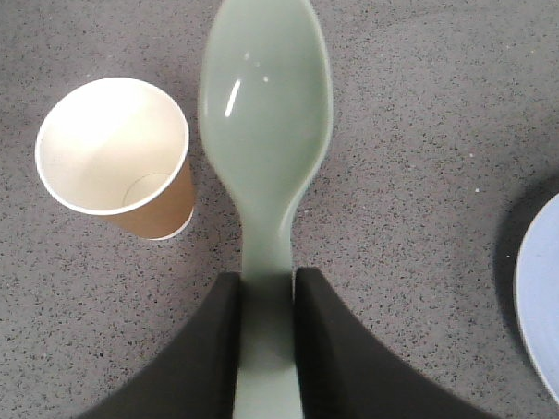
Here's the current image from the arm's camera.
Could you estimate how far the spot at pixel 230,365 is from the camera (inches)? A rough figure will do. Say it as you would aloud. Answer: four inches
When you look at this photo, can you tell me which of the two, the spot at pixel 42,184 or the spoon at 265,122, is positioned farther away from the camera that took it? Answer: the spot at pixel 42,184
Farther one, the spot at pixel 527,359 or the spot at pixel 361,389? Answer: the spot at pixel 527,359
From this vantage point, how far off is the spot at pixel 186,139 (inches)? A rough figure will do. Say it as you would aloud. Answer: ten inches
i need the depth for the spot at pixel 391,96
Give it in inches. A rough figure will do. Say it as you would aloud. Answer: seventeen inches
Range to the spot at pixel 445,269 (inches)? A rough figure will do. Say it as you would aloud. Answer: fifteen inches
